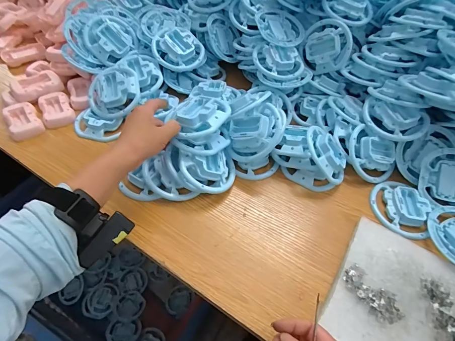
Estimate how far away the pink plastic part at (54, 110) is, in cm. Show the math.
Opposite edges: (52, 92), (61, 127)
Actual size ~ 6.7 cm
Apparent size = sqrt((61 - 52)**2 + (127 - 92)**2) = 36 px
Focal length ~ 280 px
Depth = focal length * actual size / apparent size = 280 * 6.7 / 36 = 52.1 cm
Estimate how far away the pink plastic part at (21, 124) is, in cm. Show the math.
Opposite edges: (16, 103), (29, 138)
Actual size ~ 6.7 cm
Apparent size = sqrt((29 - 16)**2 + (138 - 103)**2) = 37 px
Depth = focal length * actual size / apparent size = 280 * 6.7 / 37 = 50.7 cm
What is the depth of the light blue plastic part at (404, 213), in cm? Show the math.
Opposite edges: (371, 208), (431, 208)
Actual size ~ 9.6 cm
Apparent size = 431 - 371 = 60 px
Depth = focal length * actual size / apparent size = 280 * 9.6 / 60 = 44.8 cm
